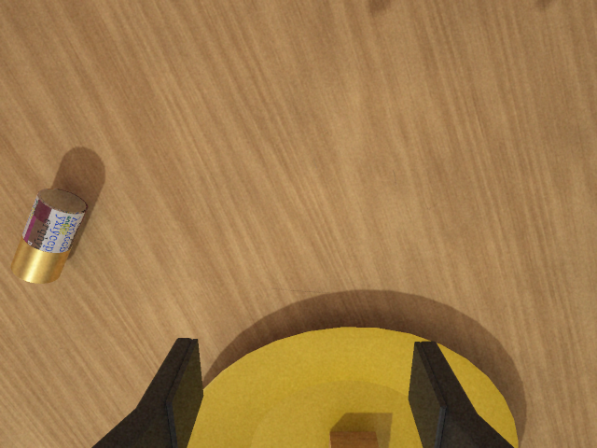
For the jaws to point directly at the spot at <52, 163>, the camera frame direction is up.
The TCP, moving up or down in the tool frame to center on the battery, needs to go eight millimetres up.
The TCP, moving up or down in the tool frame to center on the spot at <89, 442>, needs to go one hundred sixty-nine millimetres down.
